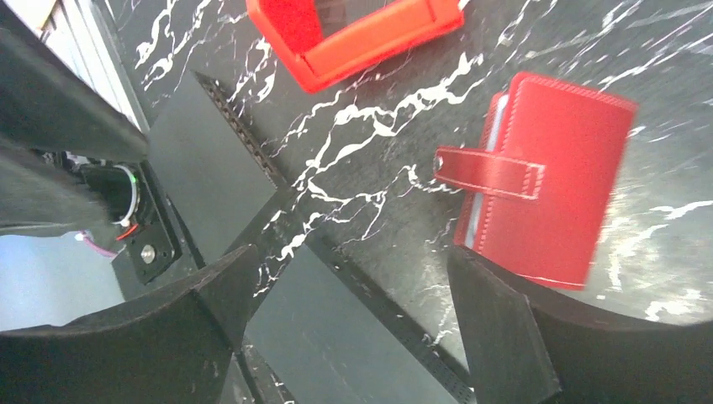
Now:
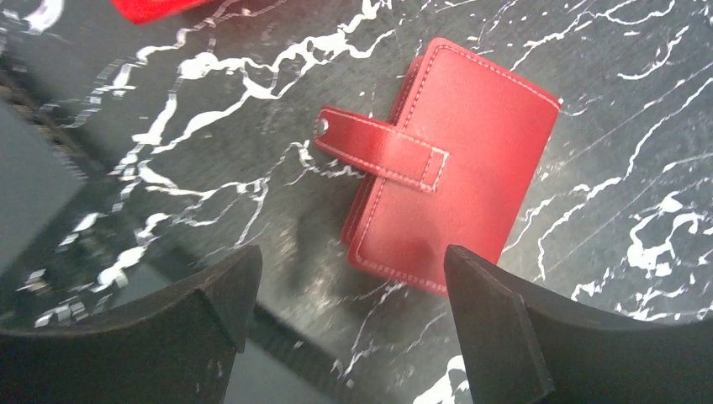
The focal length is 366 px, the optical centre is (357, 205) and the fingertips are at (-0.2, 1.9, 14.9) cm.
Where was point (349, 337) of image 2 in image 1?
[438, 316]
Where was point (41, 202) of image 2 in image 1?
[254, 202]
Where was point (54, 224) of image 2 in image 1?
[259, 216]
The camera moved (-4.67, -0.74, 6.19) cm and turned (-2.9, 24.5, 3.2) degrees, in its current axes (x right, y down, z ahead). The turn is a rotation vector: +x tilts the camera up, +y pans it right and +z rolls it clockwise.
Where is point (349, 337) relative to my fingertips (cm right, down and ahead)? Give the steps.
Same point in image 1: (438, 316)
Lens distortion: small
Without the rotation = (438, 316) rotated by (2.9, -24.5, -3.2) degrees = (285, 295)
Shift in x = 285 − 349 = -64 px
Pixels from centre = 285 − 357 = -72 px
Depth = (focal length × move right − pixels from centre × move ahead) ÷ shift = (366 × (-4.67) − (-72) × 6.19) ÷ (-64) = (-1709.22 − (-445.68)) ÷ (-64) = -1263.54 ÷ (-64) = 19.7 cm
Right of the camera = (x − centre x) × depth ÷ focal length = (349 − 357) × 19.7 ÷ 366 = -0.4 cm
Down from the camera = (y − centre y) × depth ÷ focal length = (337 − 205) × 19.7 ÷ 366 = 7.1 cm
From the fingertips = (right, down, depth) − fingertips = (-0.4, 7.1, 19.7) − (-0.2, 1.9, 14.9) = (-0.2, 5.2, 4.8) cm
Between the fingers? no
